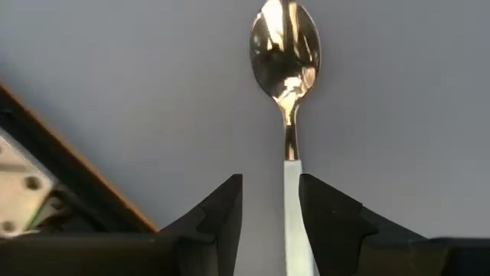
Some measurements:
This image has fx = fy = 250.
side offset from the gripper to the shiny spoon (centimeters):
0.5 right
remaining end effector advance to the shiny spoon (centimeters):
1.2
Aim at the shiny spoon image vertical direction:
up
